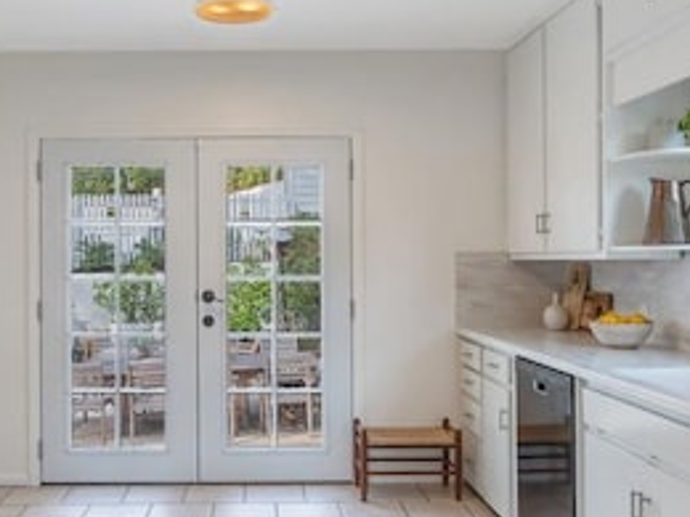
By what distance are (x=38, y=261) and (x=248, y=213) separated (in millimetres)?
1170

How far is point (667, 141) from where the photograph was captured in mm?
3569

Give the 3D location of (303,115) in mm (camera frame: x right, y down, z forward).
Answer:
(-236, -784, 4724)

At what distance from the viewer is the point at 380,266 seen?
189 inches

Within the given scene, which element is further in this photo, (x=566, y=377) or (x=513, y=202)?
(x=513, y=202)

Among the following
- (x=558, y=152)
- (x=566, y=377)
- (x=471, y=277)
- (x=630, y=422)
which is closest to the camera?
(x=630, y=422)

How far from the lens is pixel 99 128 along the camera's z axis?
4.60 meters

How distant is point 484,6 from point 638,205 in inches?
43.9

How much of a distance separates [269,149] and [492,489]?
2.07 meters

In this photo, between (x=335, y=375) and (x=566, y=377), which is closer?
(x=566, y=377)

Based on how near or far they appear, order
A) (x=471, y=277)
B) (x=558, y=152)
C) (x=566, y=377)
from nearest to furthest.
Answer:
(x=566, y=377) → (x=558, y=152) → (x=471, y=277)

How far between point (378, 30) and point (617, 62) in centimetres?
128

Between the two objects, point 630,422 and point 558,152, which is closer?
point 630,422

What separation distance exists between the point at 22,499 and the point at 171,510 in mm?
810

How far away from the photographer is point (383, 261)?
4.80m

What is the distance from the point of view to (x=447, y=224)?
4845mm

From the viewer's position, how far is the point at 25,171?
4.56m

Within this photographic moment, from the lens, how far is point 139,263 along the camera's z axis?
15.3 ft

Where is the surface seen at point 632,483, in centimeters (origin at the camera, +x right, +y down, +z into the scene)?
(85, 67, 273)

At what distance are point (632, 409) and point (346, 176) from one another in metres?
2.40

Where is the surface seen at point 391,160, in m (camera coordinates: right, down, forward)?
(0.24, -0.54, 4.79)

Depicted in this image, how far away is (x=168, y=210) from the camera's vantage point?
15.2ft

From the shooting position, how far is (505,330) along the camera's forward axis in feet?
15.2
